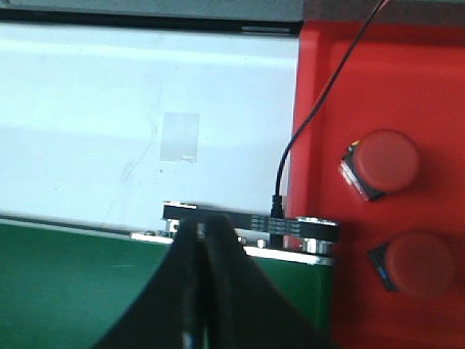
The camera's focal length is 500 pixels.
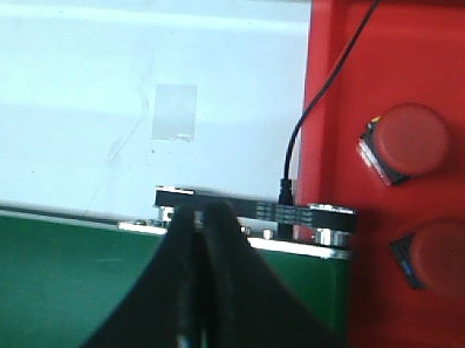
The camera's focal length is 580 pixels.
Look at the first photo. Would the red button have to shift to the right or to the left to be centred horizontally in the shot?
Left.

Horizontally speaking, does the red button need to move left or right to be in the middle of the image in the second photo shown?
Left.

